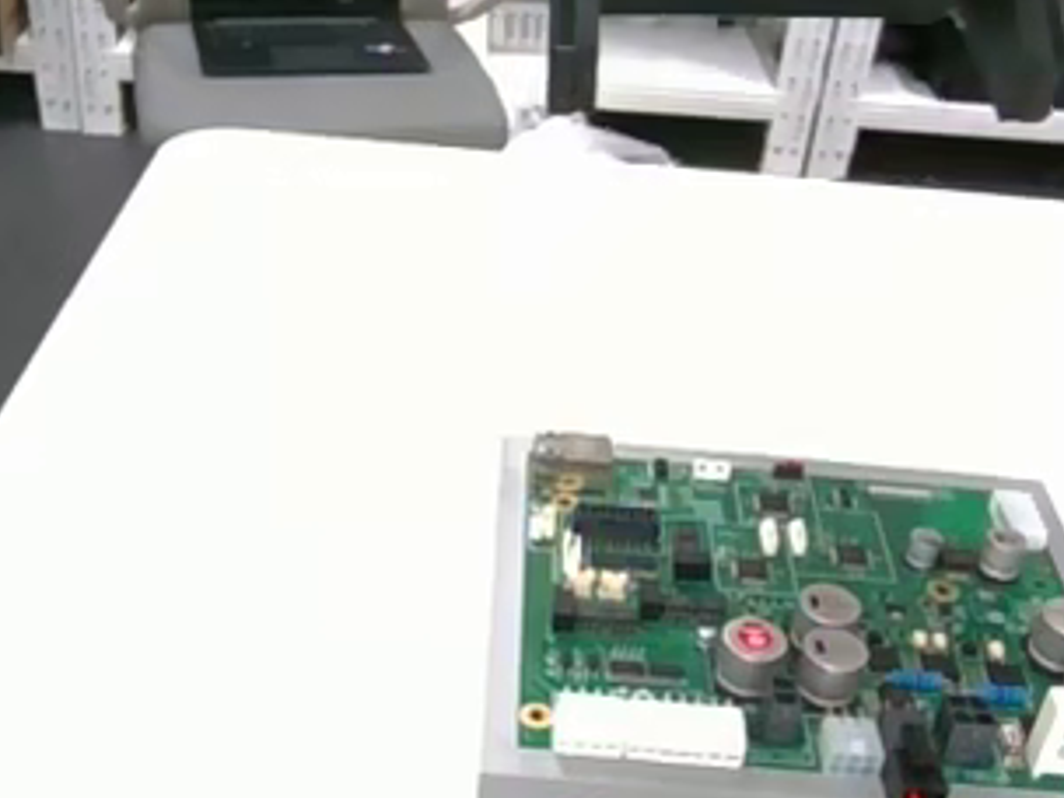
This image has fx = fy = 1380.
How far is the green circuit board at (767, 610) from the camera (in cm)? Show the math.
Physical size ≈ 15.7 cm
Opposite edges: (524, 590), (1044, 634)
Size in pixels = √((1044 - 524)² + (634 - 590)²) = 522 px
Distance from the camera = focal length × physical size / size in pixels = 1380 × 15.7 / 522 = 41.5 cm
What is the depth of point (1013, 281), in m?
0.966
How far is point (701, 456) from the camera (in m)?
0.491
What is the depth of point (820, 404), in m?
0.810
